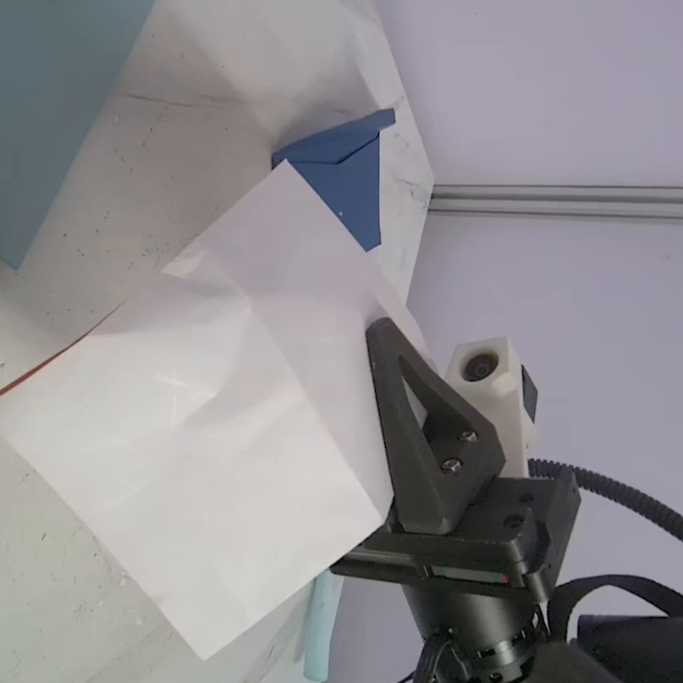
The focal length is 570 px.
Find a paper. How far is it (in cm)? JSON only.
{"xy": [197, 423], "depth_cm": 19.2}
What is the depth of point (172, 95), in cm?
32.1
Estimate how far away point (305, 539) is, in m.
0.213
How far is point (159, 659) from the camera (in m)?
0.391
